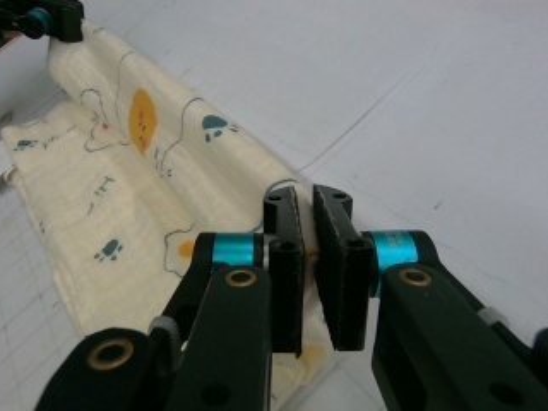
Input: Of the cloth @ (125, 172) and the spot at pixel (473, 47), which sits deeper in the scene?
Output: It would be the cloth @ (125, 172).
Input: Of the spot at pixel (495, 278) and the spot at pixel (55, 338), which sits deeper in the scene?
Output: It would be the spot at pixel (55, 338).
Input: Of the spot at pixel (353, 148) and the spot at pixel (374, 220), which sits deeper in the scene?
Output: It would be the spot at pixel (353, 148).
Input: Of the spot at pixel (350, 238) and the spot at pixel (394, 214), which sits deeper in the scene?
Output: It would be the spot at pixel (394, 214).
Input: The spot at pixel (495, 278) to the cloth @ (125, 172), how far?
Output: roughly 202 millimeters
